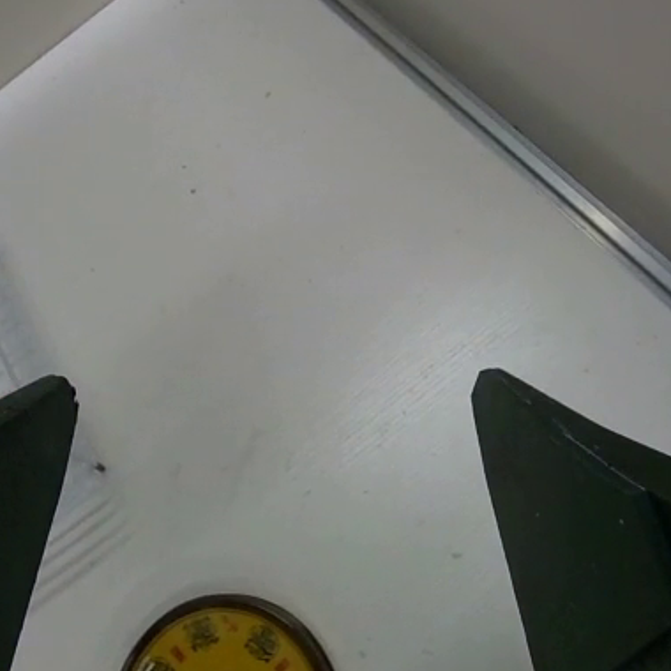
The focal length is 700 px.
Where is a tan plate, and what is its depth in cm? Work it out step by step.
Position in the image: (219, 655)
Edges: (129, 655), (324, 655)
Size in pixels = 324 - 129 = 195 px
Physical size ≈ 13.1 cm
Distance = focal length * physical size / size in pixels = 700 * 13.1 / 195 = 47.0 cm
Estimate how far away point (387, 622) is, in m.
0.453
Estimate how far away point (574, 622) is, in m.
0.097
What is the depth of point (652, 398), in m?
0.466
